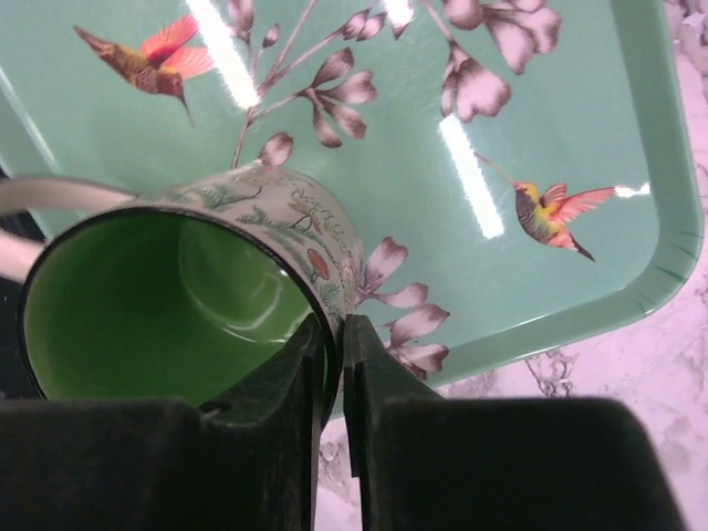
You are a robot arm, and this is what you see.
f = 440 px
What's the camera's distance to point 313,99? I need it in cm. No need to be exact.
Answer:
That's 21 cm.
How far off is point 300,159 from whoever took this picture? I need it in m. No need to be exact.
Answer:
I'd say 0.22 m.
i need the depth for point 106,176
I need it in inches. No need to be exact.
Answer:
Somewhere near 9 in.
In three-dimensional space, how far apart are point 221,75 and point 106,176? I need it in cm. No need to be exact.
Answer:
approx 8 cm
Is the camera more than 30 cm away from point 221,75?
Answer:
nope
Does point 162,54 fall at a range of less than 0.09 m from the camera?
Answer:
nope
